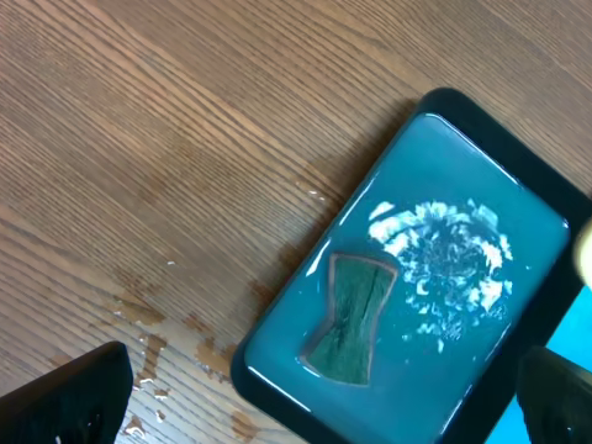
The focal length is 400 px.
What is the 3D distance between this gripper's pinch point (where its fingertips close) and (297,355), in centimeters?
22.5

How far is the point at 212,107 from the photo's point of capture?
32.0 cm

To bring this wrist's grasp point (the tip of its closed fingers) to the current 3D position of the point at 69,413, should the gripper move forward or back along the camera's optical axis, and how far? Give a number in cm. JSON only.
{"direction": "back", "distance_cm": 1.9}

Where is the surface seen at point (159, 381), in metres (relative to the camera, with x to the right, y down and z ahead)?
(-0.101, 0.119, 0.305)

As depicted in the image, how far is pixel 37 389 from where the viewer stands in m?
0.07

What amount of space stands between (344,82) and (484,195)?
5.90 inches

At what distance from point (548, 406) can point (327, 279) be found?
0.768 ft

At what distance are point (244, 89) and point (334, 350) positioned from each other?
214mm

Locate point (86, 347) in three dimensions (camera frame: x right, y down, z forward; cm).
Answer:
(-15.2, 9.2, 30.4)

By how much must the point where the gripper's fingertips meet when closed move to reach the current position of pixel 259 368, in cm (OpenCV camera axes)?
(-3.3, 7.7, 21.2)

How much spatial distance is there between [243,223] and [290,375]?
0.12 metres

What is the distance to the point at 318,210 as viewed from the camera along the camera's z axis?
1.052 feet

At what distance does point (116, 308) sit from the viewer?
0.31 m

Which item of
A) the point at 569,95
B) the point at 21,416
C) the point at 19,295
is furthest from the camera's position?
the point at 569,95

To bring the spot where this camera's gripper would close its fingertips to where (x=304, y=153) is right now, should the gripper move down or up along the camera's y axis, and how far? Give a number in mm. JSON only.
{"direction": "up", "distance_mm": 89}

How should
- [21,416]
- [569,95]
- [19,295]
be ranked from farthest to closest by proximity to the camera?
[569,95] → [19,295] → [21,416]

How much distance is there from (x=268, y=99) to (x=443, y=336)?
9.38 inches

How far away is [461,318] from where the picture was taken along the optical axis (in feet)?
1.05

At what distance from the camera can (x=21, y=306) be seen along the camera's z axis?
303 millimetres

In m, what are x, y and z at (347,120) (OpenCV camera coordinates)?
(0.043, -0.083, 0.327)

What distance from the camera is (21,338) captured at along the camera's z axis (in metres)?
0.30

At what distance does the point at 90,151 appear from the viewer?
312 mm

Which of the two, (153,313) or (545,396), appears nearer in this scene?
(545,396)

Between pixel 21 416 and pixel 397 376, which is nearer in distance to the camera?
pixel 21 416

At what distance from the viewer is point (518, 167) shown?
1.037 ft

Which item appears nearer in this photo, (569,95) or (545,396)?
(545,396)

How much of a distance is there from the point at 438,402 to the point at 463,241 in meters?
0.13
